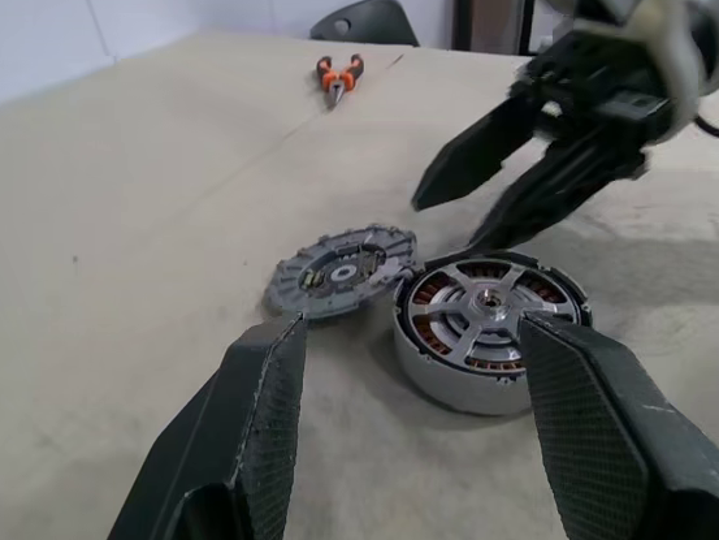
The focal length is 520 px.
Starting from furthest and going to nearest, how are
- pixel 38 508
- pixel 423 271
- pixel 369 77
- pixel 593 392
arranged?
pixel 369 77 > pixel 423 271 > pixel 38 508 > pixel 593 392

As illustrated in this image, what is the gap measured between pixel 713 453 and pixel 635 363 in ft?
0.056

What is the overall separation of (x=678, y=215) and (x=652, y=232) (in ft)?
0.105

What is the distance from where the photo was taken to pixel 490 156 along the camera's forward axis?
0.242 m

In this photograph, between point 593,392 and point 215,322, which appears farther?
point 215,322

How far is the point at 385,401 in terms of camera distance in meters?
0.240

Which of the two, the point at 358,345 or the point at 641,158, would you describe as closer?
the point at 641,158

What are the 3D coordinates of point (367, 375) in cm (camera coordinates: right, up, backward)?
(0.4, -5.3, -25.4)

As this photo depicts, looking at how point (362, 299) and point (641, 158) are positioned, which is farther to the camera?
point (362, 299)

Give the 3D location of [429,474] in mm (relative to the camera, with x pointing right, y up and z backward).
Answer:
(29, -84, -207)

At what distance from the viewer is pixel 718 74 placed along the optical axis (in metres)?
0.226

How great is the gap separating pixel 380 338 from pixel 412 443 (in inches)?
2.58

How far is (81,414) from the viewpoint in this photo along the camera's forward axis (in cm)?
24.6

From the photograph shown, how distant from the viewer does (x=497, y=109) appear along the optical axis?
9.52 inches

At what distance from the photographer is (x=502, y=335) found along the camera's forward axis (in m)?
0.229

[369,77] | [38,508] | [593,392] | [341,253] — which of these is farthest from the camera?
[369,77]

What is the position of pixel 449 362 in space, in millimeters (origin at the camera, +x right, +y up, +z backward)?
(39, -39, -217)

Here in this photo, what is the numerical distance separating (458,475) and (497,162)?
0.143 m

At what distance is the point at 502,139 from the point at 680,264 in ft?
0.502

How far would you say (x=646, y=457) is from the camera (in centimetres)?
6.0

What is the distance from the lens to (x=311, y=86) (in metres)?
0.626

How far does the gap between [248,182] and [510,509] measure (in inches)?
12.86

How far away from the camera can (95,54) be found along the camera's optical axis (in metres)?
0.781
